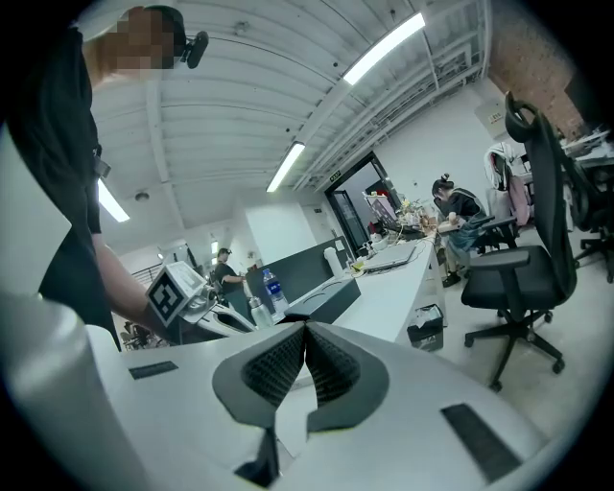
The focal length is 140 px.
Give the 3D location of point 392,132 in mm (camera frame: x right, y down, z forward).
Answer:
(1865, -2489, 2430)

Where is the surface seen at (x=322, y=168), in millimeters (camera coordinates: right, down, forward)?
(364, -1894, 3271)

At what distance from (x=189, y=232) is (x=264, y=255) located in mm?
2050

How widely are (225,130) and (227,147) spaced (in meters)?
0.288

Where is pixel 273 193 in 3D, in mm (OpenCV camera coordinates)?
(-784, -1220, 3189)

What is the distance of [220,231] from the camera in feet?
11.992

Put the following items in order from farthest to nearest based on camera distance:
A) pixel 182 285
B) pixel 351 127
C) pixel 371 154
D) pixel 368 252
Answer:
pixel 371 154
pixel 351 127
pixel 368 252
pixel 182 285

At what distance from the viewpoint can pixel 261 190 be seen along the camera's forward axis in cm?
303.7

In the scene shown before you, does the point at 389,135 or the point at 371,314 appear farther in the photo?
the point at 389,135

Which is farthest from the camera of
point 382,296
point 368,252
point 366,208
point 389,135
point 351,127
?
point 366,208

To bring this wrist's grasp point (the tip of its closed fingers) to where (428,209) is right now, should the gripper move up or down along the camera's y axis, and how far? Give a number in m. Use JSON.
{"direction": "up", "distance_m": 0.526}

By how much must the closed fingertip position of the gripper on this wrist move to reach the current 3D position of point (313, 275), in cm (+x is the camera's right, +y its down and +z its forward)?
(3.9, 12.6, 75.1)

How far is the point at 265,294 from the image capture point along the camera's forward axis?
0.632 meters

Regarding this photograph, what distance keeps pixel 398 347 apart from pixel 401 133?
3.882 m

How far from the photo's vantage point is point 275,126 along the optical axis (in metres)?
1.740

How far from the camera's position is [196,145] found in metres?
1.409

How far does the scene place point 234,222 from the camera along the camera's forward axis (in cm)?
327.4

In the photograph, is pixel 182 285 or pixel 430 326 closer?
pixel 182 285

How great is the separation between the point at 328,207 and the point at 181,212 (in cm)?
364.2

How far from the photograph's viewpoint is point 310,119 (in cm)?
177.0

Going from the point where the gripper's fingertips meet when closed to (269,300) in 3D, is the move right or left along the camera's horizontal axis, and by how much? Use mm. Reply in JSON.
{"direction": "left", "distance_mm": 171}

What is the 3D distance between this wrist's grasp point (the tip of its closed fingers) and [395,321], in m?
0.277

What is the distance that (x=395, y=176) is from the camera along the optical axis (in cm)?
276.4

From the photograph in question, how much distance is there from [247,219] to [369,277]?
2.634 meters

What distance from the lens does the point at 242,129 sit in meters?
1.566

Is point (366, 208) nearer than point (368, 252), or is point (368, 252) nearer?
point (368, 252)

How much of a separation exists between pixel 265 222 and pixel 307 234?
101.8 cm
